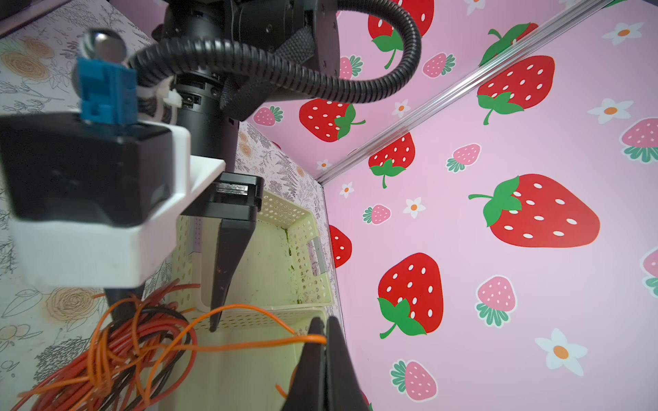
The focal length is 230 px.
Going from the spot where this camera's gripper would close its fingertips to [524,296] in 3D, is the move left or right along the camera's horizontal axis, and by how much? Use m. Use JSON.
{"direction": "right", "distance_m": 0.398}

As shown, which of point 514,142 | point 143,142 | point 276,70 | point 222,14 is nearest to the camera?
point 143,142

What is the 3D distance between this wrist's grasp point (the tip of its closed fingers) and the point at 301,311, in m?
0.334

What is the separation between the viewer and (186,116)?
14.2 cm

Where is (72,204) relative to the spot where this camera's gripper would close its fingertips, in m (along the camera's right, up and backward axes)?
(-0.063, 0.049, 0.036)

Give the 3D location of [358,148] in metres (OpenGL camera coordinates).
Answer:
(0.128, 0.183, -0.875)

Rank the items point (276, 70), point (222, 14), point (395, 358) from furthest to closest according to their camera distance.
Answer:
point (395, 358), point (222, 14), point (276, 70)

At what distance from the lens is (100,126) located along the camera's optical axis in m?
0.063

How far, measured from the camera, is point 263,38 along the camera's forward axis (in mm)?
131

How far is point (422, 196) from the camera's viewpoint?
682mm

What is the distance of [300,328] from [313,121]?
0.577 meters

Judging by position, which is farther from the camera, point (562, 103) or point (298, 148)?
point (298, 148)

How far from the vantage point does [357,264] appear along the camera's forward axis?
70.9 cm

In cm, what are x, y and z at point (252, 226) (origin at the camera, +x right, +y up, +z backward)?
(-4.6, -1.6, -14.7)

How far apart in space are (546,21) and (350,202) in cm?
73.2

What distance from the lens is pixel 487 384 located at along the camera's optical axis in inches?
17.19

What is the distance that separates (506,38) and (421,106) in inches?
10.48

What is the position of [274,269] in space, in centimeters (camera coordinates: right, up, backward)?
(-10.8, -13.9, -49.4)

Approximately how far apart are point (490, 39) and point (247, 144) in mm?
740

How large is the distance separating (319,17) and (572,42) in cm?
86.7

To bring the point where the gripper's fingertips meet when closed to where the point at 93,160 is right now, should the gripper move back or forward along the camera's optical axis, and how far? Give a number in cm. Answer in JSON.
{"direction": "back", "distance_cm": 3.8}

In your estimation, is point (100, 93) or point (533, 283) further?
point (533, 283)

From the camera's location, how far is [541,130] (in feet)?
1.856

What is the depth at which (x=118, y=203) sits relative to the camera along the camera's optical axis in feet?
0.197

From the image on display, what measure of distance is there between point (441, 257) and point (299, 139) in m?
0.561

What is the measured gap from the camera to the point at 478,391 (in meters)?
0.439

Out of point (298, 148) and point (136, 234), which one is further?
point (298, 148)
